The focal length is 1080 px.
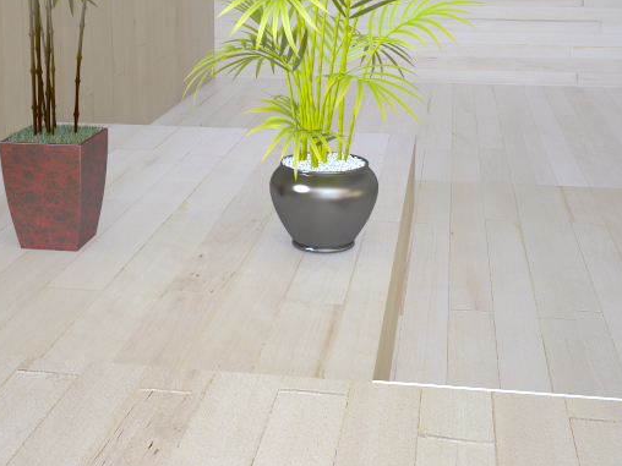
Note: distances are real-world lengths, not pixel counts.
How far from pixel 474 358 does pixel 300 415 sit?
3.19ft

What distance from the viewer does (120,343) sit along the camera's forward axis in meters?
2.05

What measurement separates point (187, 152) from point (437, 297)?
1016 mm

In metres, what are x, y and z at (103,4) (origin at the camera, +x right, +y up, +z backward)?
(-0.88, 0.97, -4.52)

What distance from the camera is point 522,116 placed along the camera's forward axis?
5580 millimetres

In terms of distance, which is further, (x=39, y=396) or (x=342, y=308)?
(x=342, y=308)

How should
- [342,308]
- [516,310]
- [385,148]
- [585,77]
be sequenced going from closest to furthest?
[342,308] < [516,310] < [385,148] < [585,77]

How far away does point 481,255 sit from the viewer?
3422 mm

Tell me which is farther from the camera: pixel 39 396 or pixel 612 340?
pixel 612 340

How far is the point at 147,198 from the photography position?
119 inches

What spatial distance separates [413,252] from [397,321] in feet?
1.98

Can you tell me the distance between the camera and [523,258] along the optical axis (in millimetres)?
3392

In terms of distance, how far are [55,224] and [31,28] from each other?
0.46 m

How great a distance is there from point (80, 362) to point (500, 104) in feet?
14.1

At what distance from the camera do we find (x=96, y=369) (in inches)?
76.1

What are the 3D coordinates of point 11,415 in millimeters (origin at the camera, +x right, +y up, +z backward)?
(-482, -292, -1764)

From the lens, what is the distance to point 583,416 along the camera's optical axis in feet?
5.90

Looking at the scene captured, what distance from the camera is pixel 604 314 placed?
2.95 metres

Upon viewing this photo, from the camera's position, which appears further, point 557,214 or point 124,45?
point 124,45

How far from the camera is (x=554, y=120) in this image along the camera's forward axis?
5.49 metres

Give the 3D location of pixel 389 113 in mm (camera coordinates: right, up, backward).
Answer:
(412, 627, -5649)

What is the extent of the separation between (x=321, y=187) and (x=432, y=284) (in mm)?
813

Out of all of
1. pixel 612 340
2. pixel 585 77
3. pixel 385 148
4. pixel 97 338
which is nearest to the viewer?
pixel 97 338
